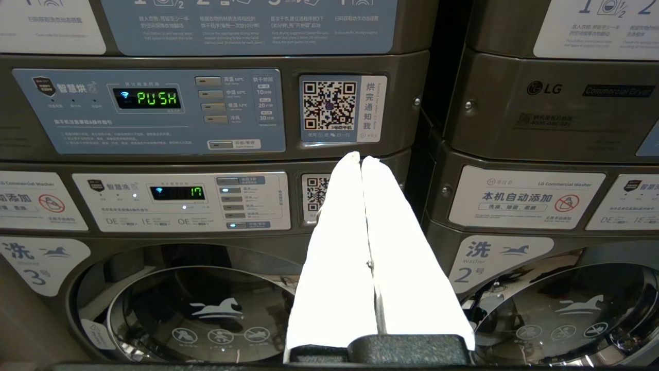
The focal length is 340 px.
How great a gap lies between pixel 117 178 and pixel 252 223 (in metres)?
0.18

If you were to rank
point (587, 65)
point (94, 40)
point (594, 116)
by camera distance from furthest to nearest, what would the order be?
point (594, 116)
point (587, 65)
point (94, 40)

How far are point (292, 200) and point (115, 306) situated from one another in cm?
45.7

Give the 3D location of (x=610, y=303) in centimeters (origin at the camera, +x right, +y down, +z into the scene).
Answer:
(56.3, 23.0, 67.7)

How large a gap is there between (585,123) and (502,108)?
0.345 ft

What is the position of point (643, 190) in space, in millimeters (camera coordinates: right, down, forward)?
(439, 2, 474)

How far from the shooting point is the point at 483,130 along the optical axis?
427 mm

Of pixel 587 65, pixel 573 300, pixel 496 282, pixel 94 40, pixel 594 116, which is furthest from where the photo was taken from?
pixel 573 300

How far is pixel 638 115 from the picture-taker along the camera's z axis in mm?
401

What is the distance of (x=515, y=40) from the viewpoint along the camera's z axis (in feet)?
1.18

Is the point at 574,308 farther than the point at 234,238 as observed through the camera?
Yes

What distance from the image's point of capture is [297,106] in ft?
1.29

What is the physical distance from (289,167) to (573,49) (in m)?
0.34

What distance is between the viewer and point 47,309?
662 millimetres

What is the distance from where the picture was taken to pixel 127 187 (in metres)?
0.45

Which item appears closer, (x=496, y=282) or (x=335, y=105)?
(x=335, y=105)

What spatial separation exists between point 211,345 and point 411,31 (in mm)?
699

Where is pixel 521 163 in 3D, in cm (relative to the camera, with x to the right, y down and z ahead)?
(25.3, -3.5, 44.8)

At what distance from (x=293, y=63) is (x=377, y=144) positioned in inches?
5.73

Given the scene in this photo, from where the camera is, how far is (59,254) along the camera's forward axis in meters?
0.55

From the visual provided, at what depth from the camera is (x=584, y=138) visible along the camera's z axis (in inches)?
16.61

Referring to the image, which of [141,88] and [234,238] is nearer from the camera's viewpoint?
[141,88]

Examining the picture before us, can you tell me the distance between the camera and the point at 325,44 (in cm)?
35.3
